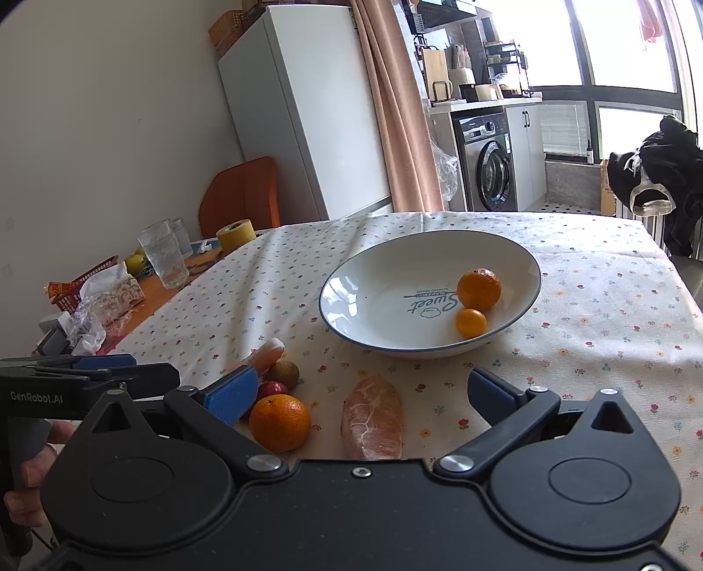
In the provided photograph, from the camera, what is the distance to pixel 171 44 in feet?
3.19

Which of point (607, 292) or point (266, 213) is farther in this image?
point (266, 213)

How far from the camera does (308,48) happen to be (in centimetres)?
90.7

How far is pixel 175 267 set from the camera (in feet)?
1.85

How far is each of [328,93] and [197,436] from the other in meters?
1.20

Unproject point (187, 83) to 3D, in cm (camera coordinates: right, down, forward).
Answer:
(-77.8, -92.8, 109.9)

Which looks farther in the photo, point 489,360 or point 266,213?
point 266,213

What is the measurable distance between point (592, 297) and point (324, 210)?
0.99m

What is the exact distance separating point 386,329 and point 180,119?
1.41 meters

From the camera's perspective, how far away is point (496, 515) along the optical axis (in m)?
0.04

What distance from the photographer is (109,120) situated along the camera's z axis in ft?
3.00

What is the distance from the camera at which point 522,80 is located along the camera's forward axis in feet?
6.59

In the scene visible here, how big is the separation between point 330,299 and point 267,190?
3.187ft

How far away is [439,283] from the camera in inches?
13.39

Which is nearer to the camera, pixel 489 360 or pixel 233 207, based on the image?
pixel 489 360

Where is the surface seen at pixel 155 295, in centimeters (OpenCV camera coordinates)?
(-41.0, 1.0, 56.0)

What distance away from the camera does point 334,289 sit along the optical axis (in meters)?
0.33

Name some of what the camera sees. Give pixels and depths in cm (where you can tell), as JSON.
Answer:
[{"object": "lychee", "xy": [273, 389]}, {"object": "kumquat", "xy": [471, 323], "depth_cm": 24.6}, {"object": "floral tablecloth", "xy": [593, 308], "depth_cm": 24.3}]
